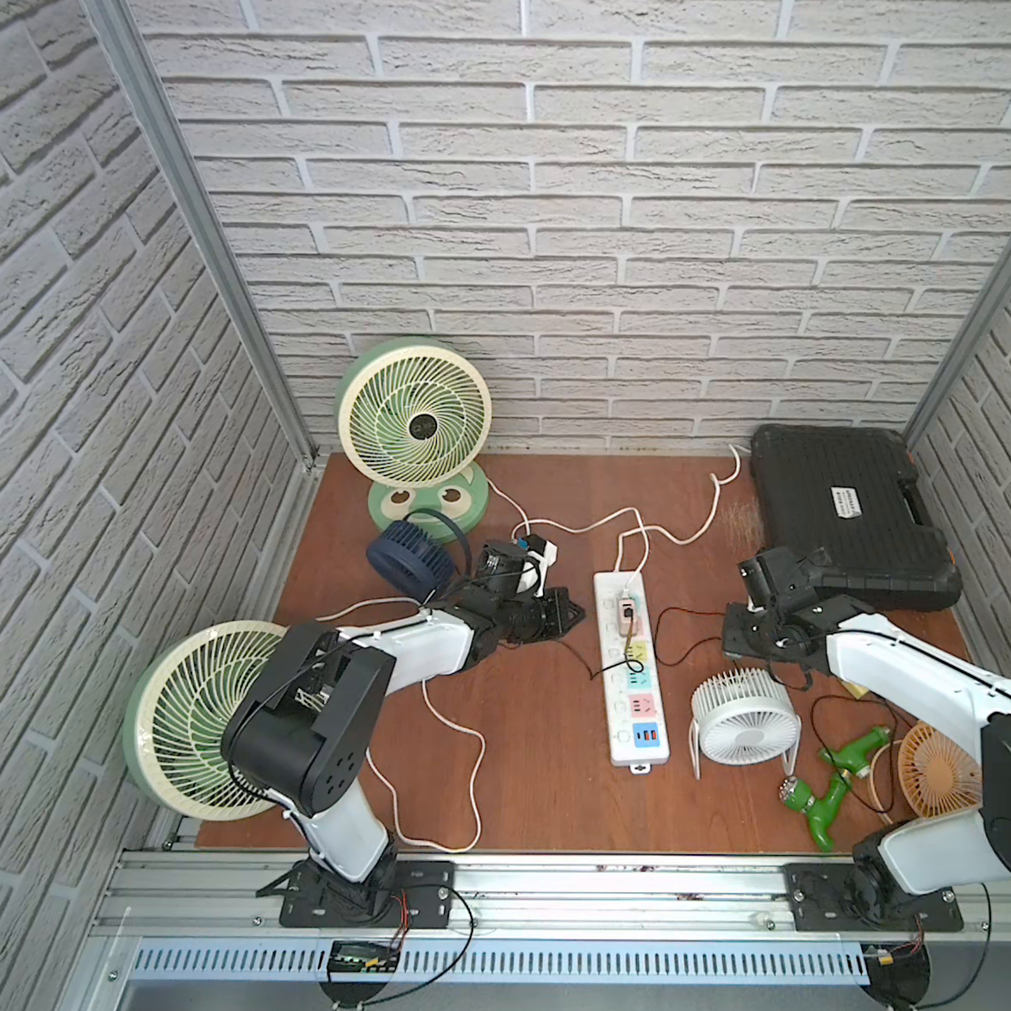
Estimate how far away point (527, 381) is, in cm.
113.7
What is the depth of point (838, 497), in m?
1.07
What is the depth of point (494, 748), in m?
0.87
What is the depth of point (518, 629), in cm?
80.4
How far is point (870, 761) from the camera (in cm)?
84.8
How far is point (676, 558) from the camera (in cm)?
107.3
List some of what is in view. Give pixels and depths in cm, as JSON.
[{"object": "navy blue small fan", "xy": [408, 557], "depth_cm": 92.4}, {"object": "black tool case", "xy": [849, 489], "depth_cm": 107.9}, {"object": "white power strip", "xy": [637, 733], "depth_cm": 85.7}, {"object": "white small desk fan", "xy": [742, 717], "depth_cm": 77.1}, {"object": "white power cable", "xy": [434, 845], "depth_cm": 78.0}]
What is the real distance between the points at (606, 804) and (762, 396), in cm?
76.0
